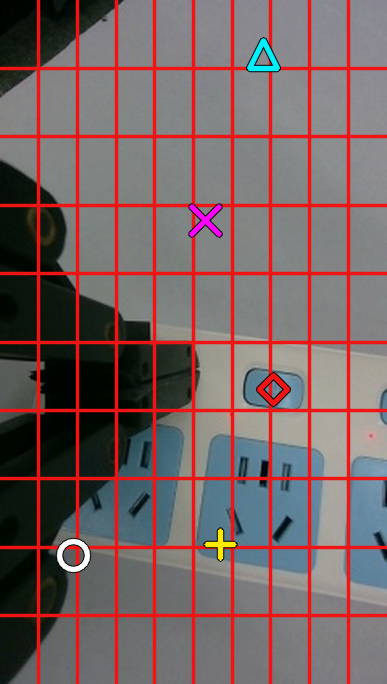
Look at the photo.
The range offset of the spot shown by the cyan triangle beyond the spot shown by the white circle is four centimetres.
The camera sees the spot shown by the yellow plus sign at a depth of ten centimetres.
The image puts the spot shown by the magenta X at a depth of fifteen centimetres.
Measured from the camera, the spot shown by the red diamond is eleven centimetres away.
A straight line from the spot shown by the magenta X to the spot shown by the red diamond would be eight centimetres long.
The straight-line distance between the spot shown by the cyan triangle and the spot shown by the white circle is twenty-four centimetres.
